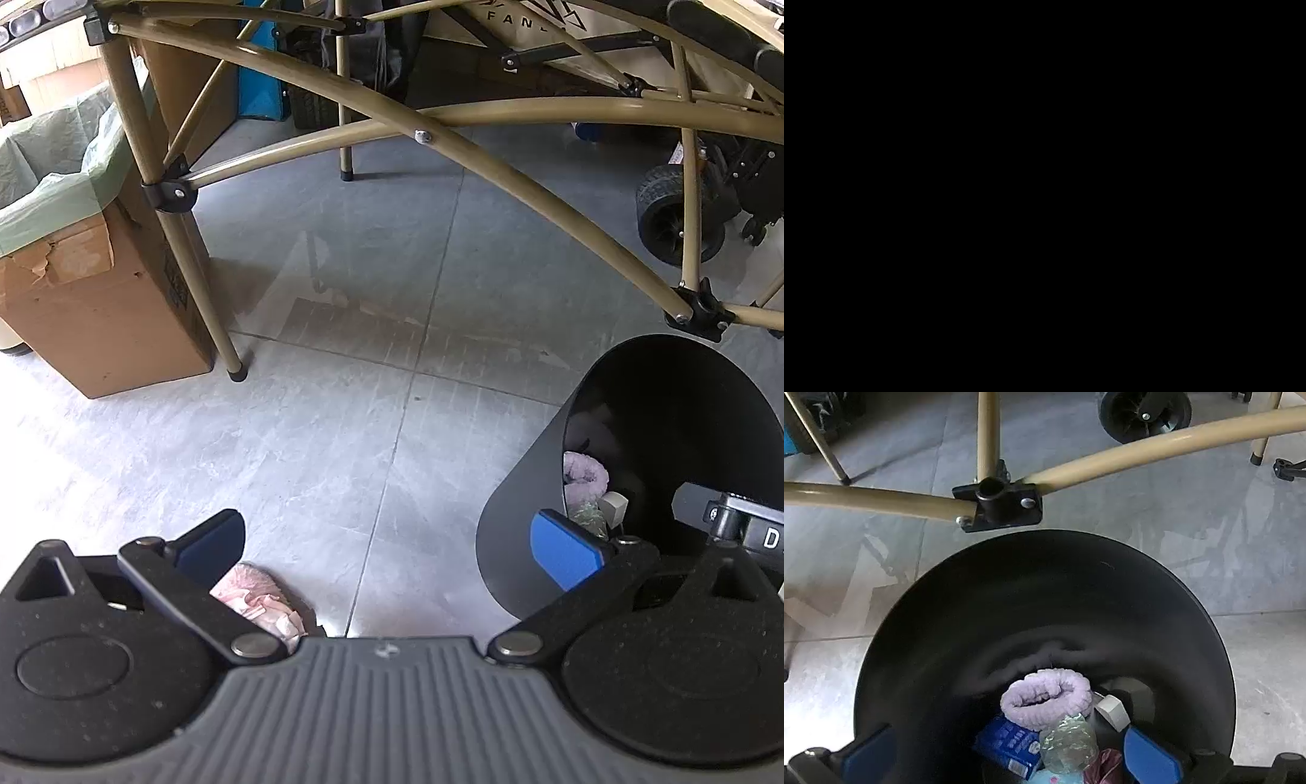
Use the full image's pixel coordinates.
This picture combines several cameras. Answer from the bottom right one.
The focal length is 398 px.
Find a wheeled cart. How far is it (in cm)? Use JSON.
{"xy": [1143, 396], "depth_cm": 56.6}
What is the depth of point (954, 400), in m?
0.816
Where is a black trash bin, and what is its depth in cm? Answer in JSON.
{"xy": [1042, 598], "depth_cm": 31.1}
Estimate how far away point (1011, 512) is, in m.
0.222
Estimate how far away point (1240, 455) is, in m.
0.619
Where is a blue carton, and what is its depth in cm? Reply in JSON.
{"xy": [1008, 744], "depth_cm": 42.9}
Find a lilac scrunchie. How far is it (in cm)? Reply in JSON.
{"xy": [1046, 697], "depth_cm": 43.9}
